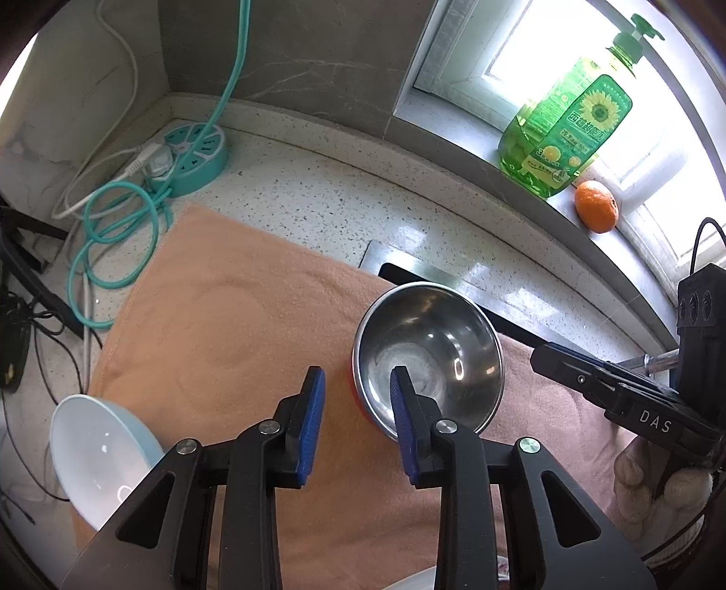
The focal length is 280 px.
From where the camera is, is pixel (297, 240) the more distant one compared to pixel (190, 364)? yes
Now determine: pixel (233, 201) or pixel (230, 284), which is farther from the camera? pixel (233, 201)
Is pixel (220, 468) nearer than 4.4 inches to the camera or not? yes
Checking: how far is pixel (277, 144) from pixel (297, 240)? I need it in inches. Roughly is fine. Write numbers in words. six inches
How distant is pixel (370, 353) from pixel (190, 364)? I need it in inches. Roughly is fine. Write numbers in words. five inches
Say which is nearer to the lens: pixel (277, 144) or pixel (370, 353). pixel (370, 353)
